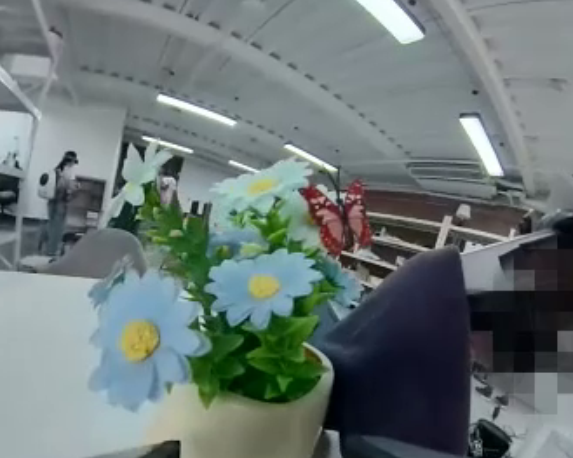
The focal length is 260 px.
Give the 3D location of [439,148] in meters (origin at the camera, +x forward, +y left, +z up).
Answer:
(3.765, -2.221, 1.272)

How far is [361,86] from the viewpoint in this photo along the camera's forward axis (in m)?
3.11

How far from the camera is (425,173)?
4.29m

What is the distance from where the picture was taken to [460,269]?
0.16 metres

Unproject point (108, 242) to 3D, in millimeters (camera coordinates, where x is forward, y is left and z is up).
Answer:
(974, 733, -20)

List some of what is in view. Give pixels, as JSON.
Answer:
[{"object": "pale flower pot", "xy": [244, 455]}, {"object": "blue flowers", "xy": [222, 305]}]

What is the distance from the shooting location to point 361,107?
3.56 meters

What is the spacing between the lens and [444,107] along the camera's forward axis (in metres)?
2.84

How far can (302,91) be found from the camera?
3.28 meters

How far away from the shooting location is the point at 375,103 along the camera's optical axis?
3.37 m

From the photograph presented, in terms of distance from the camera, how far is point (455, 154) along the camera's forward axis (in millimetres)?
3679
